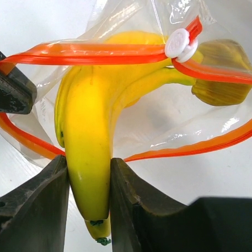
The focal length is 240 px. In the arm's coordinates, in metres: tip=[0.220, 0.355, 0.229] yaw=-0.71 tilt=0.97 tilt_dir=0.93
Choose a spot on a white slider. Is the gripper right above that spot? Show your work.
White slider: pixel (178, 43)
Spot straight below the gripper: (88, 160)
Offset right in the image ≈ 0.049 m
Offset up in the image ≈ 0.062 m
Image right, in the arm's axes = (cos(yaw), sin(yaw)) = (cos(-0.71), sin(-0.71)) = (0.758, -0.652)
Image up, in the arm's axes = (-sin(yaw), cos(yaw)) = (0.652, 0.758)
Move = offset right × image right + offset up × image up = 0.049 × (0.758, -0.652) + 0.062 × (0.652, 0.758) = (0.078, 0.015) m
New position = tip + move = (0.220, 0.355) + (0.078, 0.015) = (0.298, 0.370) m
Length of the move = √(0.078² + 0.015²) = 0.079 m
Lined up (within 0.02 m)? 0.079 ≥ 0.02, so no
